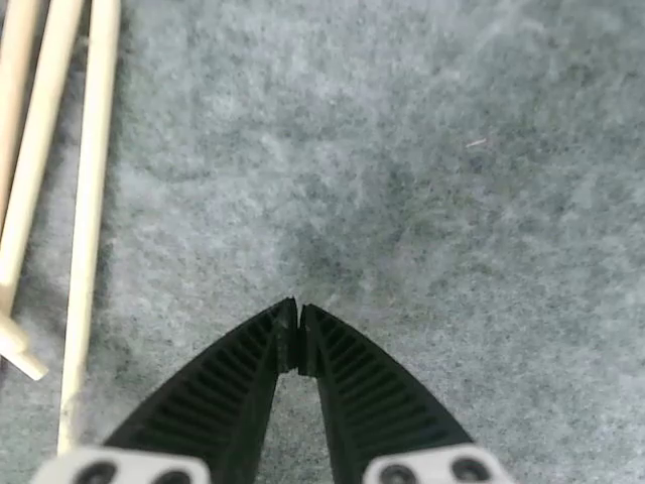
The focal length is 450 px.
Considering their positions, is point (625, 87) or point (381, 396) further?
point (625, 87)

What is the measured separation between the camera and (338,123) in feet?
0.381

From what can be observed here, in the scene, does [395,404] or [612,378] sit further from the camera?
[612,378]

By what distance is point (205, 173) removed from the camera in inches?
4.71

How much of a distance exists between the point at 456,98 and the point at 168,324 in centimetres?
10.1

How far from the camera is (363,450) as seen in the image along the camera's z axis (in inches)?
3.17

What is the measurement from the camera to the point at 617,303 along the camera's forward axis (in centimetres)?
13.4

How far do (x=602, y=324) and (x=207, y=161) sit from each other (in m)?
0.124

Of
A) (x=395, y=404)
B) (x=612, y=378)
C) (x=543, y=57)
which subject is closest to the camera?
(x=395, y=404)

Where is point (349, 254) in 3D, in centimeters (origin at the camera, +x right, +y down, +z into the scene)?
(0.5, 0.3, 12.8)

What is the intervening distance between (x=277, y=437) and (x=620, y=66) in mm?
143

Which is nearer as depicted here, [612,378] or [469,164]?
[469,164]

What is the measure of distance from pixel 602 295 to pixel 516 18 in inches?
3.20

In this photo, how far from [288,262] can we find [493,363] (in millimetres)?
71

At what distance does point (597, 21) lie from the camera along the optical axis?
4.29 inches

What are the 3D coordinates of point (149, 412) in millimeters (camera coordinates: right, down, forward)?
(-35, 32, 87)

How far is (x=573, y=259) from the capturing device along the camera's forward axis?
0.129 metres

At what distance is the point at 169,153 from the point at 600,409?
153mm

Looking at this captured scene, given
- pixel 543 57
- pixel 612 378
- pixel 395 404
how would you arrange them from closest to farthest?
pixel 395 404 → pixel 543 57 → pixel 612 378

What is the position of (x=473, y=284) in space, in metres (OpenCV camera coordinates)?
(0.041, 0.012, 0.132)

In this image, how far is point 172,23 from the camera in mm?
108

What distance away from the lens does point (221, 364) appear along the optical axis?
3.96 inches

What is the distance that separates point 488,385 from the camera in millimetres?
144
